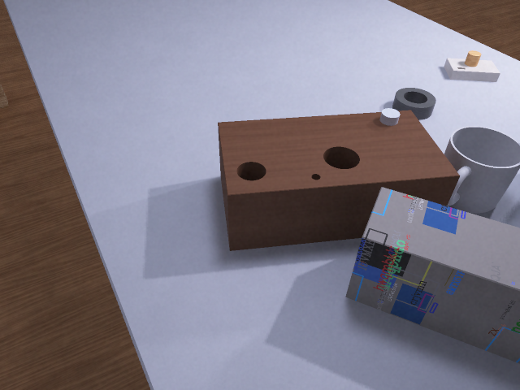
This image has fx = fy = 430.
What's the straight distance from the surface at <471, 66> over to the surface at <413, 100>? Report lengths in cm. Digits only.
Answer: 14
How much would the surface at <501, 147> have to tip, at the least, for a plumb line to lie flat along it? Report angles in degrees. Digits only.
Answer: 1
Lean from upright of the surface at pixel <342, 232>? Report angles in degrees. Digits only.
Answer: 0
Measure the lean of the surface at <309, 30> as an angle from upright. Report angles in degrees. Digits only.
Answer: 90
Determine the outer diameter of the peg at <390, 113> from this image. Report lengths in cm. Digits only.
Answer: 2
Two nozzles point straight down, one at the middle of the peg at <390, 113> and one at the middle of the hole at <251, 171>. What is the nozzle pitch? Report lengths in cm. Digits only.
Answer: 17
